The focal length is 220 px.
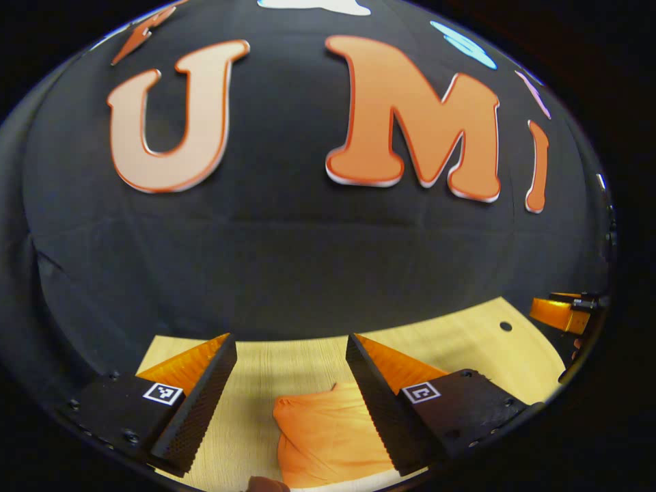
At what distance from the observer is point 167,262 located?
0.972 feet

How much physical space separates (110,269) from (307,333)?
464mm

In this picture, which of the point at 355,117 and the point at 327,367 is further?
the point at 327,367

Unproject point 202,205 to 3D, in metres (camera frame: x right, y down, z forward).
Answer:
(-0.177, -0.068, 0.271)

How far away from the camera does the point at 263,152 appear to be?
0.831ft

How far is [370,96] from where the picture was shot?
0.24m

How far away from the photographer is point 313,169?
28.7 cm

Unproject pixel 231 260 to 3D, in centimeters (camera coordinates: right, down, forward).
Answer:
(-15.3, 2.7, 32.5)

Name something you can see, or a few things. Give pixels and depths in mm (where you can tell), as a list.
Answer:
- light wooden table (289, 362): 415 mm
- black cloth wall (289, 260): 351 mm
- orange shirt (322, 436)

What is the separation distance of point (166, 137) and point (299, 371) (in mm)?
548

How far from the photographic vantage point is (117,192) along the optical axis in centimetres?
21.9

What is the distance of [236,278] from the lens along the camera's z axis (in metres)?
0.34

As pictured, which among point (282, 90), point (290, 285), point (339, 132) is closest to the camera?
point (282, 90)

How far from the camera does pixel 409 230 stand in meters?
0.38

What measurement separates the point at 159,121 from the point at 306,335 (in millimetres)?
560

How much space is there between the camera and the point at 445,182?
13.73 inches

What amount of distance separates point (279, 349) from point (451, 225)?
490 mm

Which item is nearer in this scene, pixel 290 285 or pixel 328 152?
pixel 328 152
